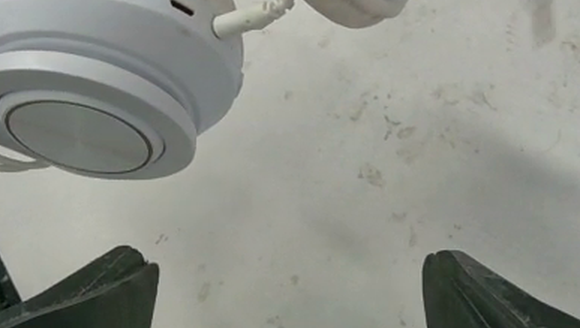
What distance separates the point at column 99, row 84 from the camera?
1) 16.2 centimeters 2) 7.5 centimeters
1)
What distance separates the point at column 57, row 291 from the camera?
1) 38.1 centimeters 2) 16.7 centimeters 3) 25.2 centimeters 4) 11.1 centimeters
4)
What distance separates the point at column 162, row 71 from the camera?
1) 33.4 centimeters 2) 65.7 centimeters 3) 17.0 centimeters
3)
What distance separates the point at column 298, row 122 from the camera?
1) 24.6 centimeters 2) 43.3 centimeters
2)
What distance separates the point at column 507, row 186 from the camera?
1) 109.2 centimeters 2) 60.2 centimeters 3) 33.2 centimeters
3)
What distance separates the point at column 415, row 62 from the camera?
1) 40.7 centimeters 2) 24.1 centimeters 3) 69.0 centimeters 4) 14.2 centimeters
1)
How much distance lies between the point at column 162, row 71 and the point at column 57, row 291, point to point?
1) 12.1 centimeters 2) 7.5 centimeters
2)
